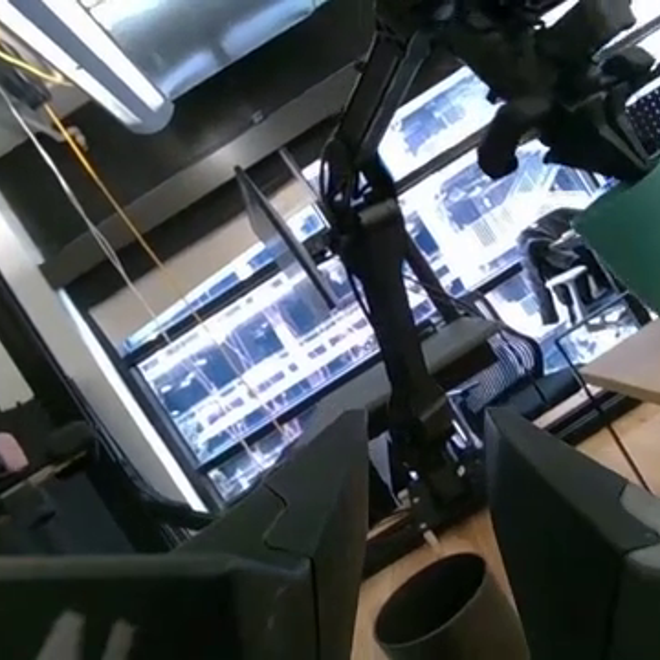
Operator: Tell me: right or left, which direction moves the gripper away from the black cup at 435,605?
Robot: left
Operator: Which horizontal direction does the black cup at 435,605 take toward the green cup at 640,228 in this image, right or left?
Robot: right
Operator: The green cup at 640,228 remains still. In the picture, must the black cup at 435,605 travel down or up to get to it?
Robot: up
